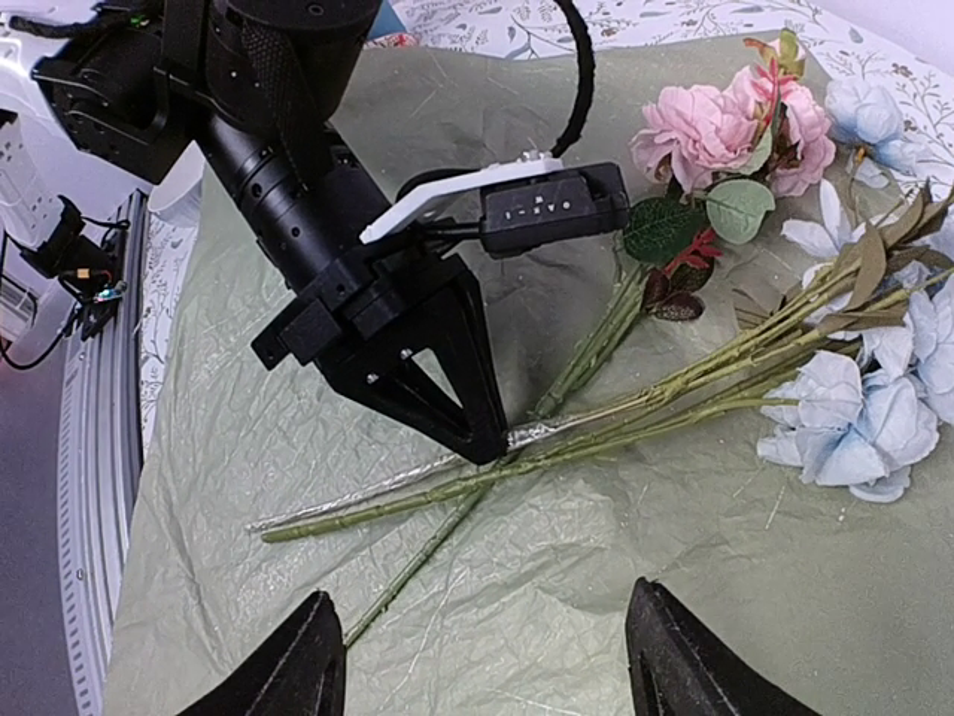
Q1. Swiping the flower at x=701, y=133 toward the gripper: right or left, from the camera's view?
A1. left

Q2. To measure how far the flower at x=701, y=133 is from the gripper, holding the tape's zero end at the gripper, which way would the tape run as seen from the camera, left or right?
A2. right

